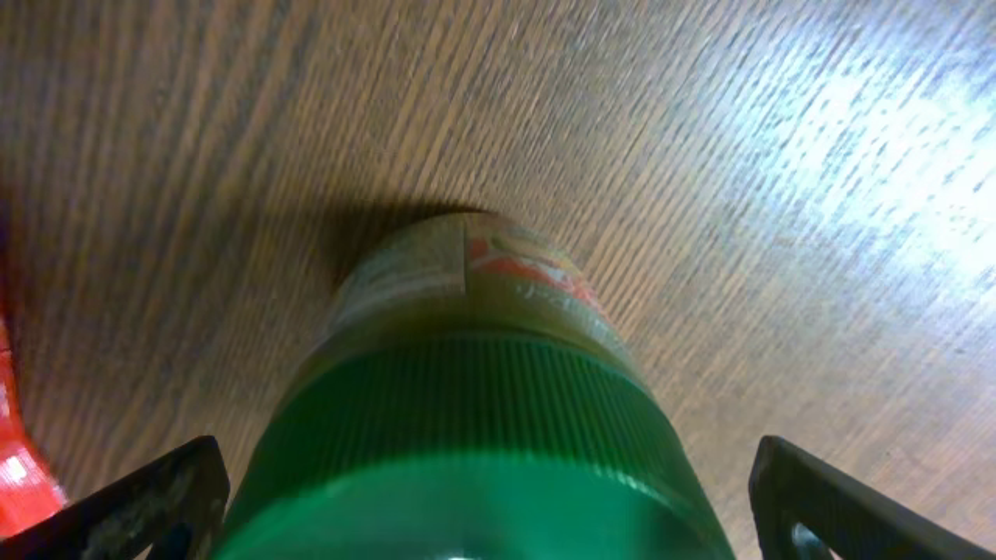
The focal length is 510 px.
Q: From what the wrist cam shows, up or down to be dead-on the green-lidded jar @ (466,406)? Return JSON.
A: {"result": "up"}
